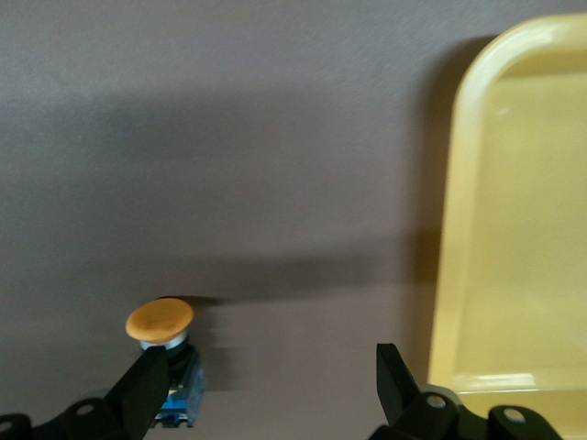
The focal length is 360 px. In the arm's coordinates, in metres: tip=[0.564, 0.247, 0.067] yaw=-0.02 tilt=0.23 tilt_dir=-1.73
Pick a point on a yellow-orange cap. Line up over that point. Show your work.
Yellow-orange cap: pixel (158, 321)
Spot straight below the gripper: (281, 278)
Offset right in the picture ~ -0.073 m
Offset up in the picture ~ -0.016 m
Picture right, in the arm's axes = (cos(yaw), sin(yaw)) = (cos(-0.02), sin(-0.02)) = (1.000, -0.020)
Picture up, in the arm's axes = (-sin(yaw), cos(yaw)) = (0.020, 1.000)
Move = offset right * picture right + offset up * picture up = -0.073 * (1.000, -0.020) + (-0.016) * (0.020, 1.000) = (-0.073, -0.015) m
Goal = tip + move = (0.564, 0.247) + (-0.073, -0.015) = (0.491, 0.232) m
Distance to move = sqrt((-0.073)**2 + (-0.015)**2) = 0.075 m
Lined up to begin with (within 0.02 m)? 0.075 >= 0.02, so no
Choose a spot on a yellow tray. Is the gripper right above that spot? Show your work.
Yellow tray: pixel (510, 335)
Spot straight below the gripper: (281, 278)
Offset right in the picture ~ 0.157 m
Offset up in the picture ~ -0.047 m
Picture right, in the arm's axes = (cos(yaw), sin(yaw)) = (cos(-0.02), sin(-0.02)) = (1.000, -0.020)
Picture up, in the arm's axes = (-sin(yaw), cos(yaw)) = (0.020, 1.000)
Move = offset right * picture right + offset up * picture up = 0.157 * (1.000, -0.020) + (-0.047) * (0.020, 1.000) = (0.156, -0.050) m
Goal = tip + move = (0.564, 0.247) + (0.156, -0.050) = (0.720, 0.197) m
Distance to move = sqrt(0.156**2 + (-0.050)**2) = 0.164 m
Lined up (within 0.02 m)? 0.164 >= 0.02, so no
